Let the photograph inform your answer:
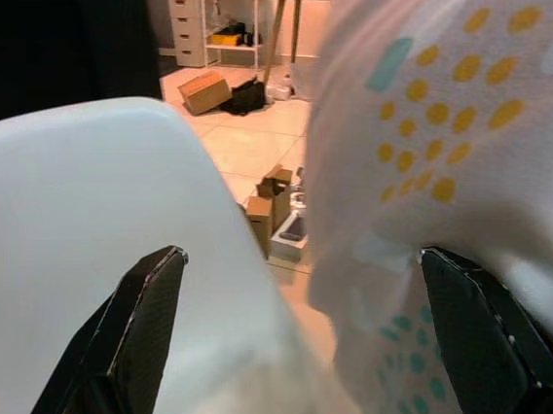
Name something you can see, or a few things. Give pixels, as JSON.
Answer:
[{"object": "pillow", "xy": [451, 142]}]

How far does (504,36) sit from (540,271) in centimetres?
5.6

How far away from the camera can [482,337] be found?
3.09 inches

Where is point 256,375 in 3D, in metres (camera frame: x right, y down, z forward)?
(-0.028, 0.234, 0.549)

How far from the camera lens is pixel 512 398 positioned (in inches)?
2.75

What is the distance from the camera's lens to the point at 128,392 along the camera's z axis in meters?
0.071

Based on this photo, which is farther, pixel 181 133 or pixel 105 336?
pixel 181 133

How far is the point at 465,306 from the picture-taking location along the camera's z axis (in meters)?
0.084

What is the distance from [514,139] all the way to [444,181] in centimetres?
2.1

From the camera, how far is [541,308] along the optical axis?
0.082m

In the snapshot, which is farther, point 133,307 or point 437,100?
point 437,100

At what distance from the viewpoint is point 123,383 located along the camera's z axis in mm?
70

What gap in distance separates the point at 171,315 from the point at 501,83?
0.099 metres

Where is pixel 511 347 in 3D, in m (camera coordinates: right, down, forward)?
(0.042, 0.025, 0.070)

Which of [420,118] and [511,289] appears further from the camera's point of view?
[420,118]

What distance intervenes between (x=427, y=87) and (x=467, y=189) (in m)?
0.037

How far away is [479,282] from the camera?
8.2 centimetres

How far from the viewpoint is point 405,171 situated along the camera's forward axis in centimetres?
12.4
